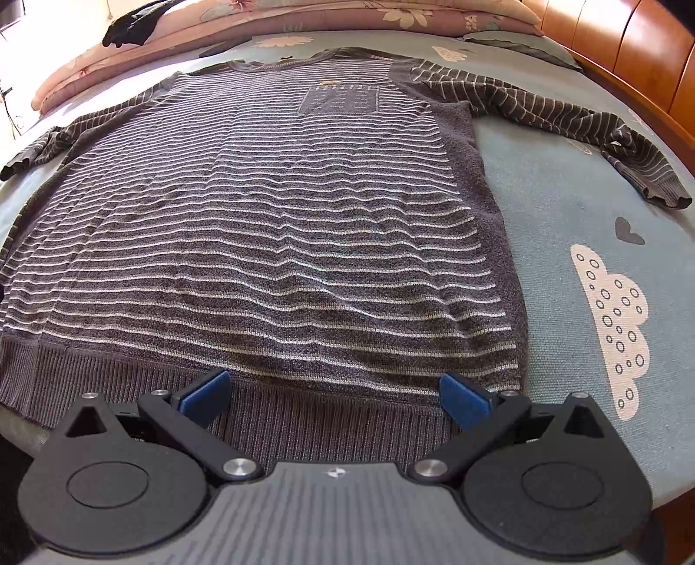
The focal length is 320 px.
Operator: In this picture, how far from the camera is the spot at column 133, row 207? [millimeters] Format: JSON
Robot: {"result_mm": 233}
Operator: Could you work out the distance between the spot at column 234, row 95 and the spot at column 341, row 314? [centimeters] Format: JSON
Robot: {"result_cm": 38.0}
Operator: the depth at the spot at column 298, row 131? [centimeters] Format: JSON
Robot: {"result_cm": 28.3}
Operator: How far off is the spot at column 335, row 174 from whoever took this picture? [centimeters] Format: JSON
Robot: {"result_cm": 23.1}
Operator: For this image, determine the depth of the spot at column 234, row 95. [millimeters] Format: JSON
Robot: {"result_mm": 366}
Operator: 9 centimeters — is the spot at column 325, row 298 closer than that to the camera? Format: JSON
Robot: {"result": false}
